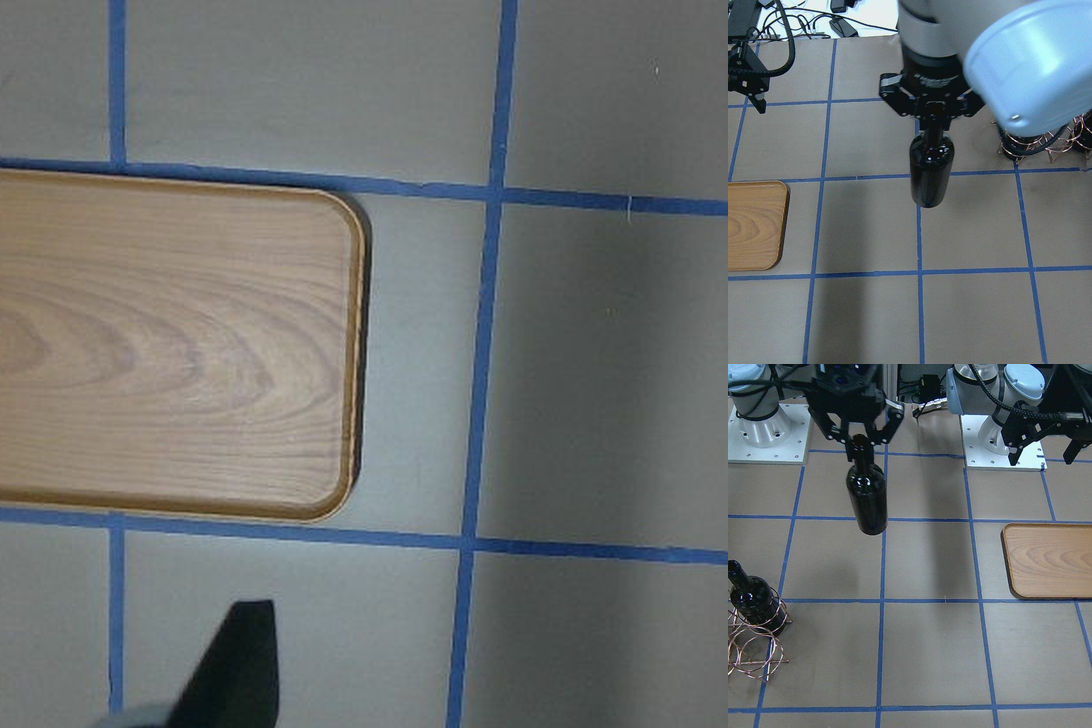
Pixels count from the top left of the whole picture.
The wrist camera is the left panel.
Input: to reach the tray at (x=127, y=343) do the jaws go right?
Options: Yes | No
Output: No
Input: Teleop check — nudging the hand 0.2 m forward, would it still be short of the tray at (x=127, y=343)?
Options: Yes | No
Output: Yes
